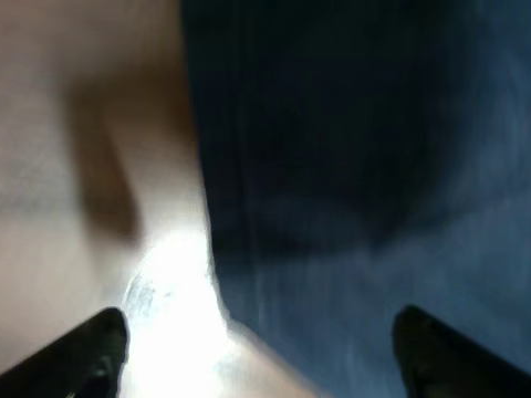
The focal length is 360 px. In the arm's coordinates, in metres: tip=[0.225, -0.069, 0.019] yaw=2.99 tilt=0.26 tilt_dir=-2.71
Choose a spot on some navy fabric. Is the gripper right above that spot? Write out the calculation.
Navy fabric: pixel (405, 116)
Where the gripper would land: (239, 268)
Gap right in the image ≈ 0.055 m
Gap up in the image ≈ 0.051 m
Image right, in the arm's axes = (cos(yaw), sin(yaw)) = (cos(2.99), sin(2.99)) = (-0.989, 0.151)
Image up, in the arm's axes = (-sin(yaw), cos(yaw)) = (-0.151, -0.989)
Move = gap right * image right + gap up * image up = 0.055 * (-0.989, 0.151) + 0.051 * (-0.151, -0.989) = (-0.062, -0.042) m
Goal = tip + move = (0.225, -0.069) + (-0.062, -0.042) = (0.163, -0.111) m
Length of the move = sqrt((-0.062)^2 + (-0.042)^2) = 0.075 m
Lined up (within 0.02 m)? 0.075 >= 0.02, so no
